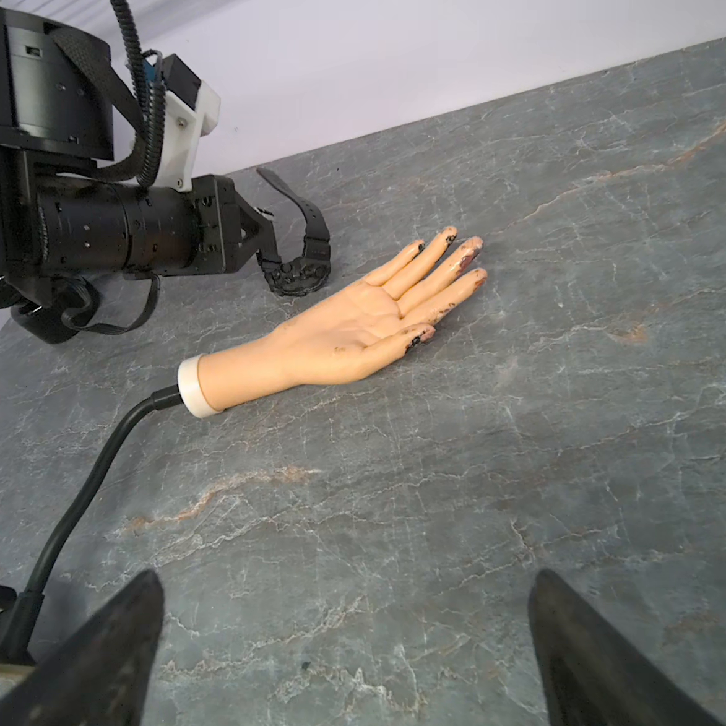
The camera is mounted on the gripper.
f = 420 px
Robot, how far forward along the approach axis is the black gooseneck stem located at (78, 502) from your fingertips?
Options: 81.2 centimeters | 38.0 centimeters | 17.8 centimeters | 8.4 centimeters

17.8 centimeters

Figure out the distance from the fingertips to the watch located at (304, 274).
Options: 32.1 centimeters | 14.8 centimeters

32.1 centimeters

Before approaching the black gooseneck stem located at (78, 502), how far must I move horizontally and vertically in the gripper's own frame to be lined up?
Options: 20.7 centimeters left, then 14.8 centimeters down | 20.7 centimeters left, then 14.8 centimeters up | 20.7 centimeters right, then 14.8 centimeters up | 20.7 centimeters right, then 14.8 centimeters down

20.7 centimeters left, then 14.8 centimeters down

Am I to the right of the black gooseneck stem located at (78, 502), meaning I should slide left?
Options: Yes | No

Yes

